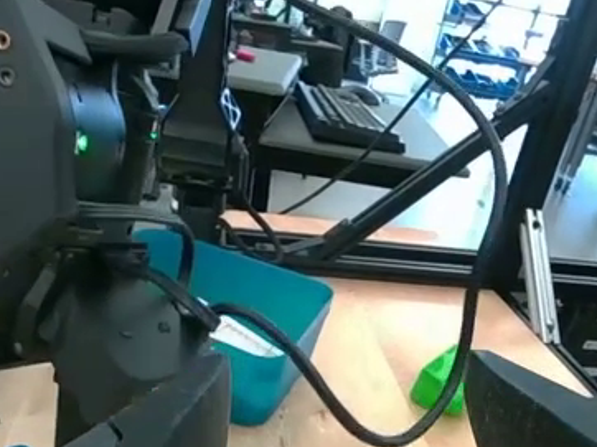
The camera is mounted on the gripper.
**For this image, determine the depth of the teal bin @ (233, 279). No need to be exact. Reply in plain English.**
The camera's distance to the teal bin @ (233, 279) comes out to 18 inches.

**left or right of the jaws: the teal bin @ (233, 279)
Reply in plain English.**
In the photo, the teal bin @ (233, 279) is found to the left of the gripper.

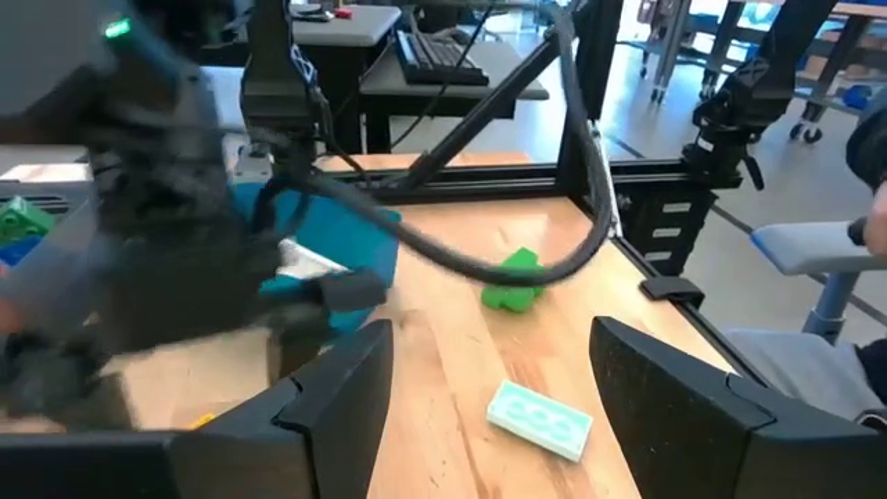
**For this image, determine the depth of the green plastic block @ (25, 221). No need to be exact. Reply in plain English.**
The camera's distance to the green plastic block @ (25, 221) comes out to 15 inches.

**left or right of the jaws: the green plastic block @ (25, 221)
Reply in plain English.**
In the photo, the green plastic block @ (25, 221) is found to the left of the gripper.

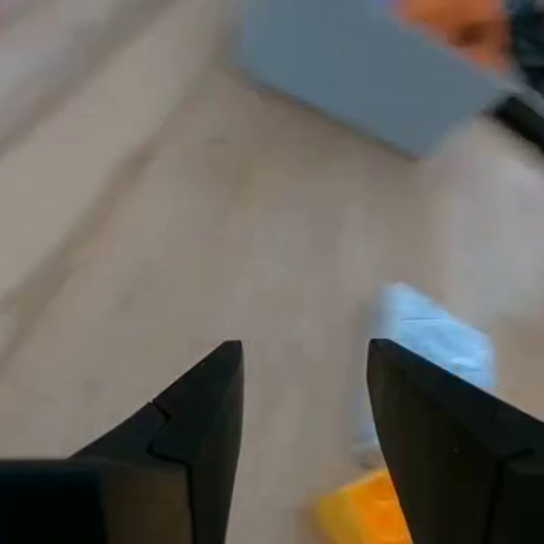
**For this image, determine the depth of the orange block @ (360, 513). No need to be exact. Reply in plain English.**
The camera's distance to the orange block @ (360, 513) comes out to 6 inches.

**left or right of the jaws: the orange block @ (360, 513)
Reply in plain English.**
In the photo, the orange block @ (360, 513) is found to the right of the gripper.

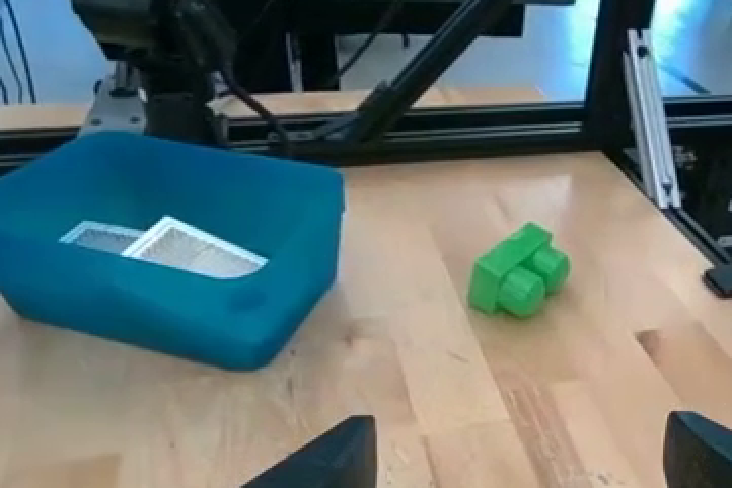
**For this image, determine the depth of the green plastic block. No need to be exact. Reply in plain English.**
The camera's distance to the green plastic block comes out to 15 inches.

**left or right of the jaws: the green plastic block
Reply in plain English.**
In the photo, the green plastic block is found to the right of the gripper.

